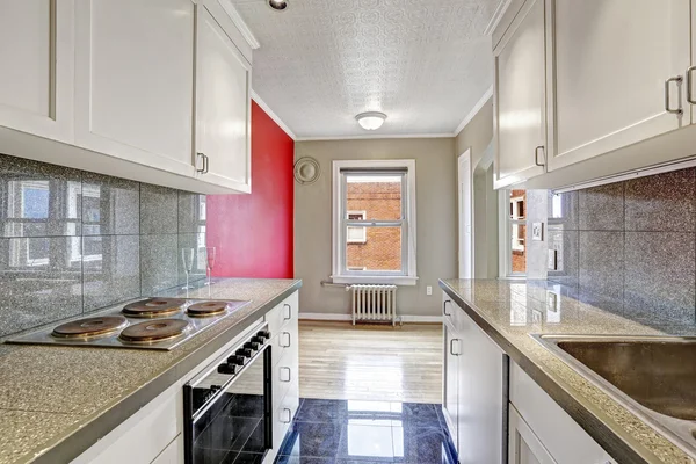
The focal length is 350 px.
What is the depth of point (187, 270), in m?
1.913
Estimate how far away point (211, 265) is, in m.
1.890
